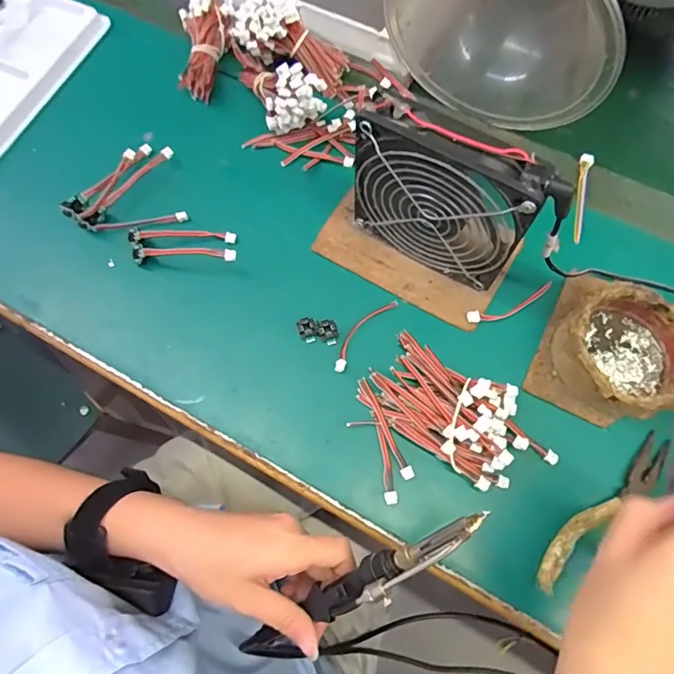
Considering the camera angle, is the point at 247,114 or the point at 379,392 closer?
the point at 379,392

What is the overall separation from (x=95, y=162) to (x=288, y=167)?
0.681 ft

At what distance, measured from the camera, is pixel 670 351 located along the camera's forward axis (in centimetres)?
34.4

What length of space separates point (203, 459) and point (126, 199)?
0.822 ft

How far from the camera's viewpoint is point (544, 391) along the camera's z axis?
34.6 cm

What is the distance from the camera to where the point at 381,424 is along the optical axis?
0.337 m

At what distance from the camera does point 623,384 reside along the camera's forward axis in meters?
0.336

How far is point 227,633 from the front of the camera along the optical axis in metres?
0.376

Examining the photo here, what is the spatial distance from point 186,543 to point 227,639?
0.126 meters

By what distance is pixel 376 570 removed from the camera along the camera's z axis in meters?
0.286

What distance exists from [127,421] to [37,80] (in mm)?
416

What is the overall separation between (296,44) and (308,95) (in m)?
0.076

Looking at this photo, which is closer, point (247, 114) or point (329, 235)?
point (329, 235)

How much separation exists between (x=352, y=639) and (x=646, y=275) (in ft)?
1.350

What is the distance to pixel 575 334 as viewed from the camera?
1.051ft

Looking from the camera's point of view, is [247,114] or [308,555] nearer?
[308,555]

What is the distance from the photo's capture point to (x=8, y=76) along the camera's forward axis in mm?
442

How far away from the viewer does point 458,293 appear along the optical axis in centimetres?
37.0

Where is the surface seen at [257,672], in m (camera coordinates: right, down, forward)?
(-0.063, 0.265, 0.376)

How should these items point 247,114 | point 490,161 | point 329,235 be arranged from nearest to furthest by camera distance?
point 490,161 → point 329,235 → point 247,114

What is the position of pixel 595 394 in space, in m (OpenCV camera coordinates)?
(0.171, 0.038, 0.316)

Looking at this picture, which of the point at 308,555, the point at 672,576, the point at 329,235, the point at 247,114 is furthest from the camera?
the point at 247,114

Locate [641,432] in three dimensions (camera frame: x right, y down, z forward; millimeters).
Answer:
(212, 66, 333)
